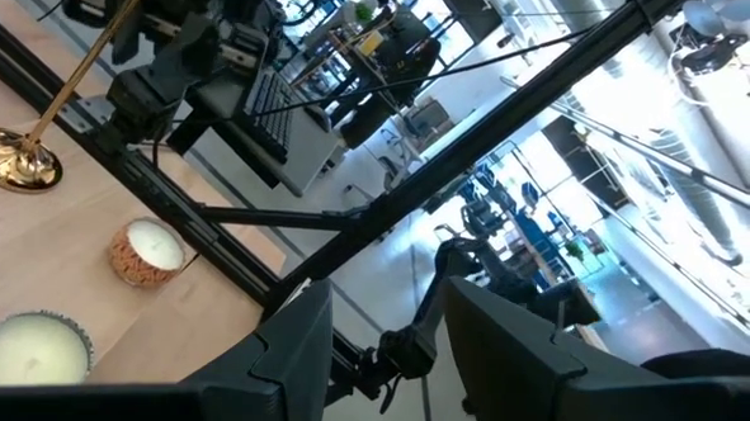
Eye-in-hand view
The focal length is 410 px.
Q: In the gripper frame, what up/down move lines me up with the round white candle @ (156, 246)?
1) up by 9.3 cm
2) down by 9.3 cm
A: 2) down by 9.3 cm
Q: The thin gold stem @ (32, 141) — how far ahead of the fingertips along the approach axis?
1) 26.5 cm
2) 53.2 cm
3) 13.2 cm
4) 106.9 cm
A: 1) 26.5 cm
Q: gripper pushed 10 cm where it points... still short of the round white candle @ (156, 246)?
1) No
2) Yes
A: 2) Yes
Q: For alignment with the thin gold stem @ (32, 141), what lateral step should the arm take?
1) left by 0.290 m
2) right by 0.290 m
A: 1) left by 0.290 m
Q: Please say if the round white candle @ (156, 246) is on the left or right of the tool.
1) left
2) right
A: 1) left
